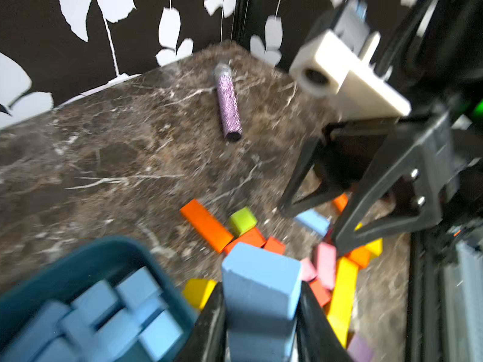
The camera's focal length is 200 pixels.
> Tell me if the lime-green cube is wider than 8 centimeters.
no
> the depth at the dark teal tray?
approximately 24.6 centimeters
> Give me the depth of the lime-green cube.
approximately 31.1 centimeters
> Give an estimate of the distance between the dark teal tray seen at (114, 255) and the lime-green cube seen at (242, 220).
approximately 16.7 centimeters
